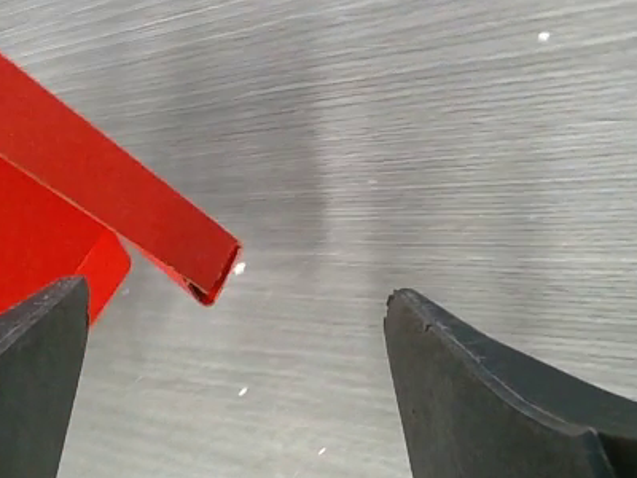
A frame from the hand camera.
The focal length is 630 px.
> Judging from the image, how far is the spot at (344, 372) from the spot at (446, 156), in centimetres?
approx. 10.7 cm
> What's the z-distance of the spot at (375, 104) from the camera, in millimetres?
approx. 291 mm
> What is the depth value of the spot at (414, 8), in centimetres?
approx. 28.5 cm
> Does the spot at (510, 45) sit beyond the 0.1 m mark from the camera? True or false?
true
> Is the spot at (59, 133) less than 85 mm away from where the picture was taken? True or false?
false
